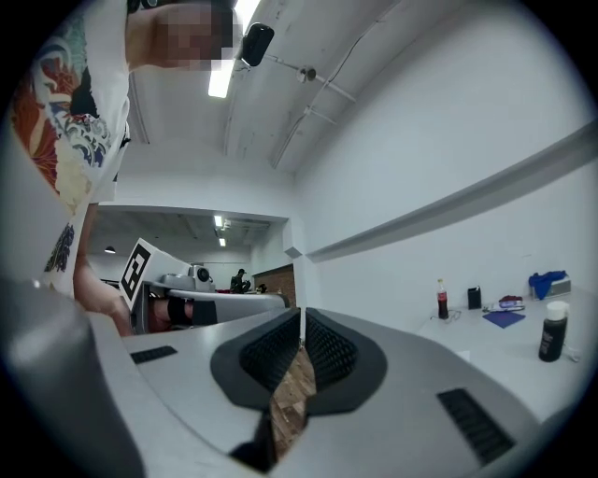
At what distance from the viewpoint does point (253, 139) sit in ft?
6.952

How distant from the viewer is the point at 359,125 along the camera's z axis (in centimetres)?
131.1

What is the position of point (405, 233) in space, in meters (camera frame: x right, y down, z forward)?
(0.904, -0.044, 1.062)

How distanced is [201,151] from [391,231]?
10.352 feet

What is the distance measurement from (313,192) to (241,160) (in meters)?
1.526

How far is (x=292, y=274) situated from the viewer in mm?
3112

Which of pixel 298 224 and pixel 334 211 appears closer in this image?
pixel 334 211

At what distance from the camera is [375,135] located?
114.4 cm

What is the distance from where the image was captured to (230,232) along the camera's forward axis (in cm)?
541.5

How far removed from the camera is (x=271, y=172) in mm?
2560

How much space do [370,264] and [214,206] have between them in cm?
226.9

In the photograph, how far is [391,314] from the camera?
109.7 centimetres

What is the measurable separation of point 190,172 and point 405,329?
348.1 cm

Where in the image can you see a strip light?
[221,80]

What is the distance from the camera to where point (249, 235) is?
19.226 feet

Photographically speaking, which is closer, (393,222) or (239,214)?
(393,222)

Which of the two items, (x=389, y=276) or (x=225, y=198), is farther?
(x=225, y=198)

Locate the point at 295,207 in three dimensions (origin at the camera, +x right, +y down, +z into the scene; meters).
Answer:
(-0.093, -0.579, 2.574)
